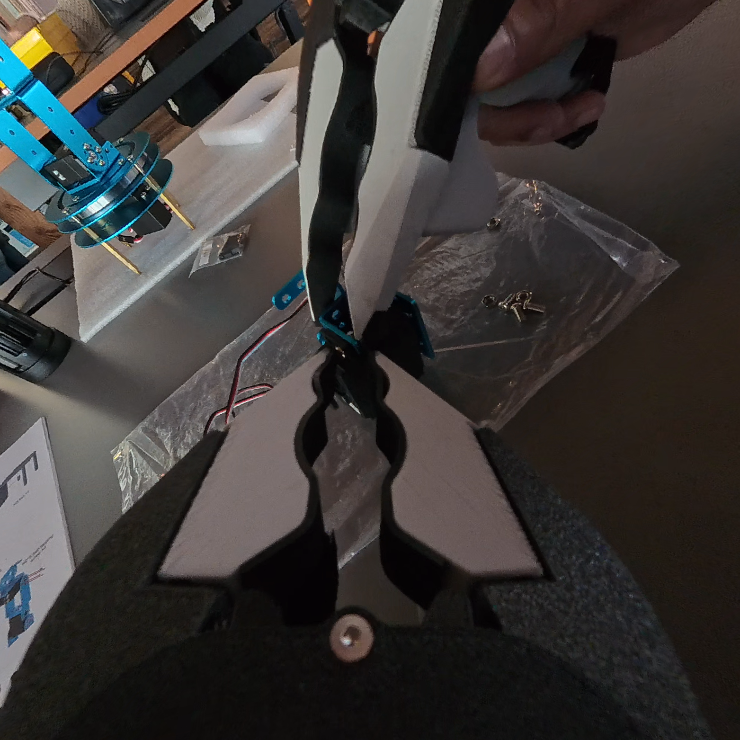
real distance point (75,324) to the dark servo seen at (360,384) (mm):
388
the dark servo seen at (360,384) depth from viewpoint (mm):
158
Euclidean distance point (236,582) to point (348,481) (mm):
122
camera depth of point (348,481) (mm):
179
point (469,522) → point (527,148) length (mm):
259
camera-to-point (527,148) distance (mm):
252
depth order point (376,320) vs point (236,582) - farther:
point (376,320)
